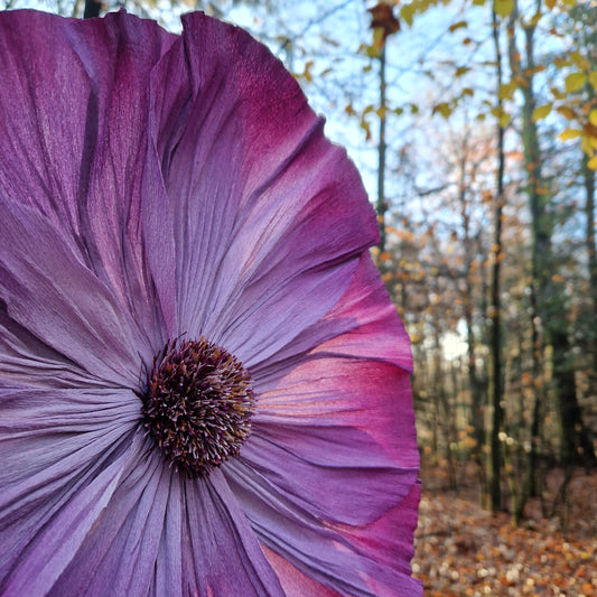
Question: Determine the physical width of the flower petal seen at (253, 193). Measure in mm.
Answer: 90

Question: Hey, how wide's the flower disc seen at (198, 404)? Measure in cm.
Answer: 4.7

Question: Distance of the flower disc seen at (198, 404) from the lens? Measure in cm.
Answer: 33.7

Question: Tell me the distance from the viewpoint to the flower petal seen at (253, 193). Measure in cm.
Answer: 38.2

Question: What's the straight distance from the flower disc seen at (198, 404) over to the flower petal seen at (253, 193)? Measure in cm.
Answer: 10.7

